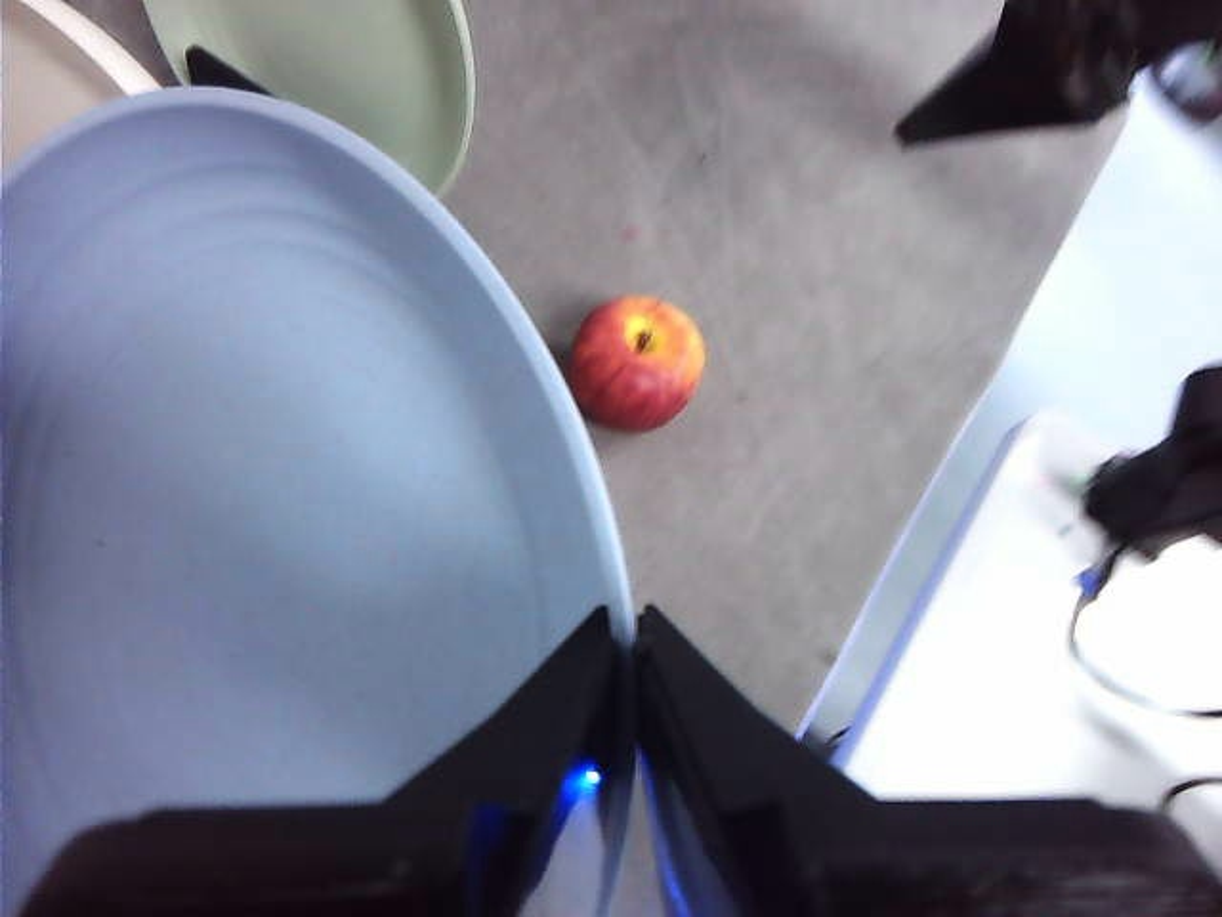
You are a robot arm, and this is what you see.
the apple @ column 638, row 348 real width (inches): 3
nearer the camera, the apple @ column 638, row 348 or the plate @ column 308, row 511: plate
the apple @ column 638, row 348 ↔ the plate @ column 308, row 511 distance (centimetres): 31
